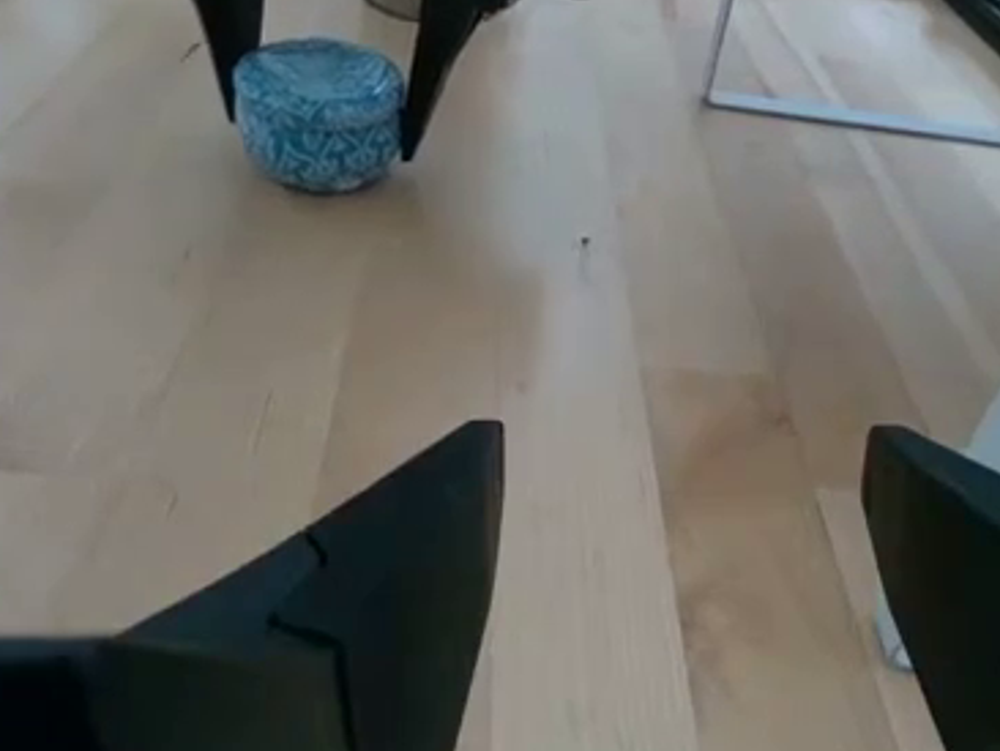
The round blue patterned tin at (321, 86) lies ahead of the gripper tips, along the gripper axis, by 228 mm.
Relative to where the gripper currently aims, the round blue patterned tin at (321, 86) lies 115 mm left and 21 mm up.
